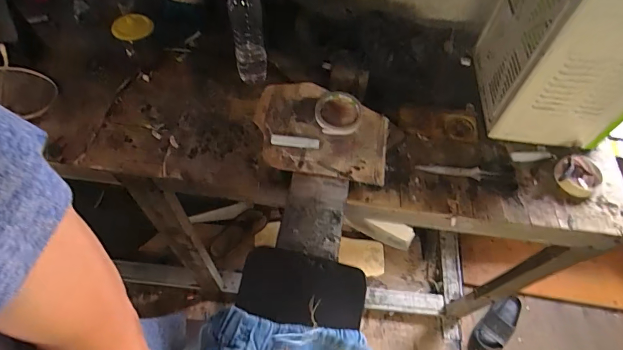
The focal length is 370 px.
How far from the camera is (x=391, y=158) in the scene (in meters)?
0.702

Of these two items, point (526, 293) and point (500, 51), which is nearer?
point (500, 51)

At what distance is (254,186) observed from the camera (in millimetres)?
652

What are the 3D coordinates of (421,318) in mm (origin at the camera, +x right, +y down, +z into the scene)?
(406, 528, 1355)

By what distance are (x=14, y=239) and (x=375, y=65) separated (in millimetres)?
780

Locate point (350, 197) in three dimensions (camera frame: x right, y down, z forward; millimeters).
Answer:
(71, 39, 662)

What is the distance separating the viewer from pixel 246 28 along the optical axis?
697 mm

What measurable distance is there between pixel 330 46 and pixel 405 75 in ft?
0.701

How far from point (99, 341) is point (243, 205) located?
3.878 ft

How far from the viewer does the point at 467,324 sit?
1324 mm

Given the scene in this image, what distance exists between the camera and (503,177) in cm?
69.9

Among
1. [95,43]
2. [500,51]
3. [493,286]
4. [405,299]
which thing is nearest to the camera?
[500,51]

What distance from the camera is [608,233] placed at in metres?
0.650

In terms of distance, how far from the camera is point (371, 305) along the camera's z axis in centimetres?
133.1

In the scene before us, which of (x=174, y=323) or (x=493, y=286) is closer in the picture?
(x=174, y=323)

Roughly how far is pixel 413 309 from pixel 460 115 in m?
0.834

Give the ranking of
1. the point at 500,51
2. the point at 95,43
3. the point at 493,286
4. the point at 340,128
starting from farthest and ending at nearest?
the point at 493,286 → the point at 95,43 → the point at 500,51 → the point at 340,128

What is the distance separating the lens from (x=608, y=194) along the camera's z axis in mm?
693

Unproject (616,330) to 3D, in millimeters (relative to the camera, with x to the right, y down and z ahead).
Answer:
(1162, 593, 1374)

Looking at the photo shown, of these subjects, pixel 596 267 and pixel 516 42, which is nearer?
pixel 516 42

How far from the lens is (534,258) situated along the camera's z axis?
0.830m

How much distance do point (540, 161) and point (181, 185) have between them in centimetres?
69.8

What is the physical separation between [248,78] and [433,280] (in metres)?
1.038
